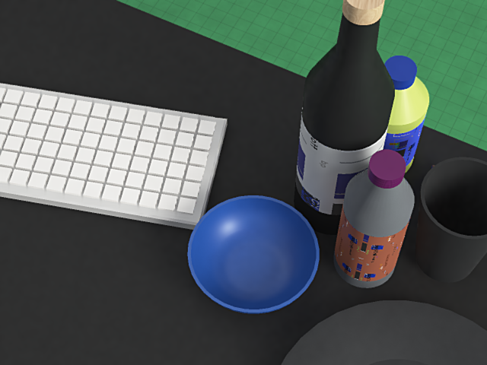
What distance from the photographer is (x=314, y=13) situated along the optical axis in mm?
1993

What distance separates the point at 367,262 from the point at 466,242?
94 mm

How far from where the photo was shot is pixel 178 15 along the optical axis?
1.99 m

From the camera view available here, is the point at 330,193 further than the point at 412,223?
No

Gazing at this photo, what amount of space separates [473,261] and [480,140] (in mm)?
1012

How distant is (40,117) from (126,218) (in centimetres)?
14.7

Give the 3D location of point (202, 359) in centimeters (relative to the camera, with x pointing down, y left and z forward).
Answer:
(16.1, 3.7, 86.2)

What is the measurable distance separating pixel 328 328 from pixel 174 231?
182 millimetres

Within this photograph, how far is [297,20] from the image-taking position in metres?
1.98

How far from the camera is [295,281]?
2.917ft

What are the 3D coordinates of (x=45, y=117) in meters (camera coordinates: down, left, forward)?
(-0.068, 0.206, 0.982)

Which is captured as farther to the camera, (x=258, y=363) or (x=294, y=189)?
(x=294, y=189)

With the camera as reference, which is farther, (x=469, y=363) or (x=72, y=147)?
(x=72, y=147)

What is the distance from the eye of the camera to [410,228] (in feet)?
3.06

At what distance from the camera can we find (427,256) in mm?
873

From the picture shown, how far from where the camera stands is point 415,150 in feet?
3.10

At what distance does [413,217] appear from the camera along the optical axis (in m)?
0.94
